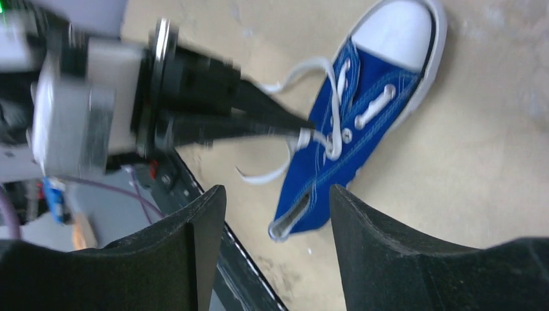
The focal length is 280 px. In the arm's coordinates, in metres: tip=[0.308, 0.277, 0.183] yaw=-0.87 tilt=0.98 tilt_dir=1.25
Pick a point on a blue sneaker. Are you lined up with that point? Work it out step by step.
Blue sneaker: pixel (382, 70)
Spot straight below the gripper: (383, 160)
Gap right in the picture: about 0.013 m
Gap up in the picture: about 0.078 m
Picture right, in the arm's axes = (cos(yaw), sin(yaw)) = (cos(-0.87), sin(-0.87)) = (0.645, -0.764)
Picture up, in the arm's axes = (-sin(yaw), cos(yaw)) = (0.764, 0.645)
Move = gap right * picture right + gap up * picture up = 0.013 * (0.645, -0.764) + 0.078 * (0.764, 0.645) = (0.068, 0.040) m
New position = tip + move = (0.308, 0.277) + (0.068, 0.040) = (0.376, 0.317) m
Length of the move = sqrt(0.068^2 + 0.040^2) = 0.079 m
Lined up (within 0.02 m)? 0.079 >= 0.02, so no
